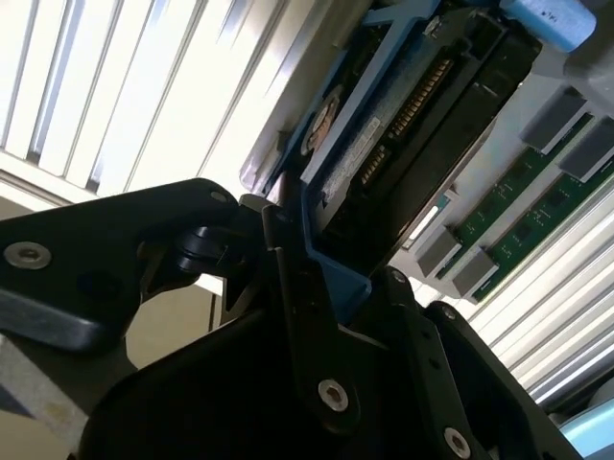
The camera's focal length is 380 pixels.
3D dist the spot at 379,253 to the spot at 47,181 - 260 mm.
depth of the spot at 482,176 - 258 mm.
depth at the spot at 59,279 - 63 mm.
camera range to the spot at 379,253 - 110 mm.
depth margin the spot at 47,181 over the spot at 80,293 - 203 mm.
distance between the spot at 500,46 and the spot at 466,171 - 179 mm.
